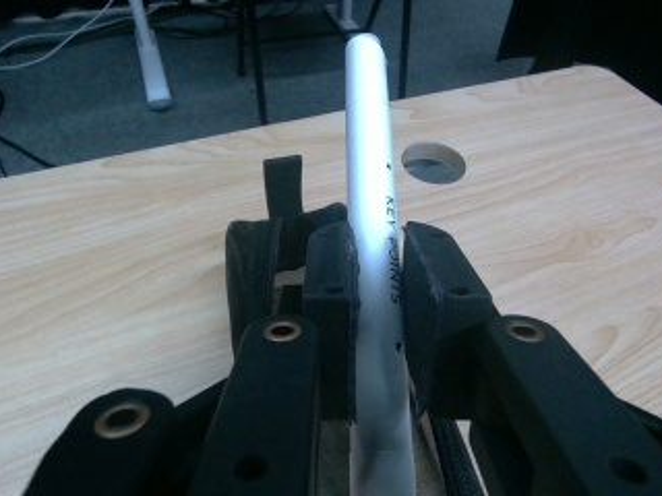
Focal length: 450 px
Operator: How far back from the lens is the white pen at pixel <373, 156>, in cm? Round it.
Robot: roughly 11 centimetres
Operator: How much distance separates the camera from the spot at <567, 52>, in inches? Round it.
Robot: roughly 45 inches
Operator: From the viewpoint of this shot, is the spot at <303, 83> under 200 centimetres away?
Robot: yes
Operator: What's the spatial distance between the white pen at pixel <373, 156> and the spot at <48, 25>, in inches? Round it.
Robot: roughly 82 inches
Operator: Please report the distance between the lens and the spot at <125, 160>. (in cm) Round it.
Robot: roughly 33 centimetres
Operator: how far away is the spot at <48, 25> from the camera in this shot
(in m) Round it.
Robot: roughly 1.71 metres
